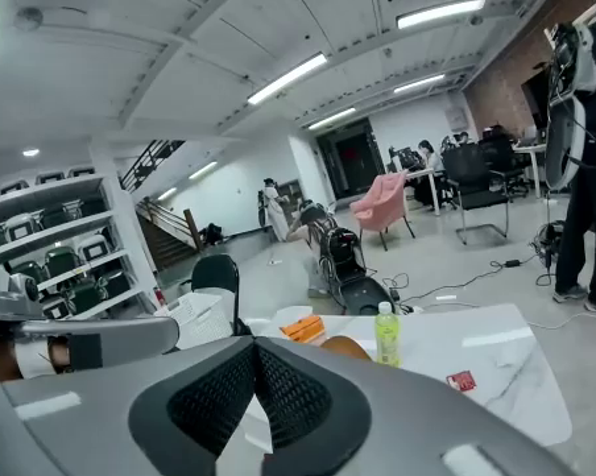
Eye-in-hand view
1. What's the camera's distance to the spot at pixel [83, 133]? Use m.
1.40 m
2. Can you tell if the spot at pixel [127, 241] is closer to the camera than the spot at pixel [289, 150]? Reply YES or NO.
YES
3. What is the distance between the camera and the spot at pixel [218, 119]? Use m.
3.30 m
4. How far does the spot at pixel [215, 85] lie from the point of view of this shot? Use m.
2.28 m
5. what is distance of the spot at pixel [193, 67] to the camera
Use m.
1.75 m
